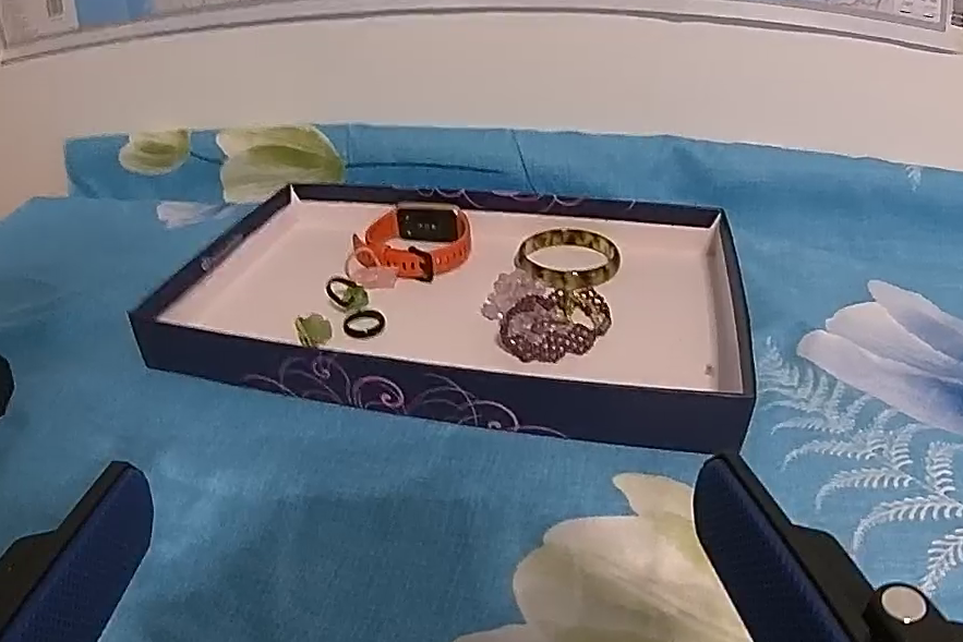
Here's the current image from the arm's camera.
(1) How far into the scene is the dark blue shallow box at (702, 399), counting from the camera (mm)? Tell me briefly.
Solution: Measured from the camera, the dark blue shallow box at (702, 399) is 238 mm away.
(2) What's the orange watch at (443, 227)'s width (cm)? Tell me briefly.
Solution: The real-world width of the orange watch at (443, 227) is close to 7.5 cm.
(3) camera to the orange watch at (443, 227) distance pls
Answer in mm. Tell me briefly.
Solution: From the viewpoint of this photo, the orange watch at (443, 227) is 426 mm away.
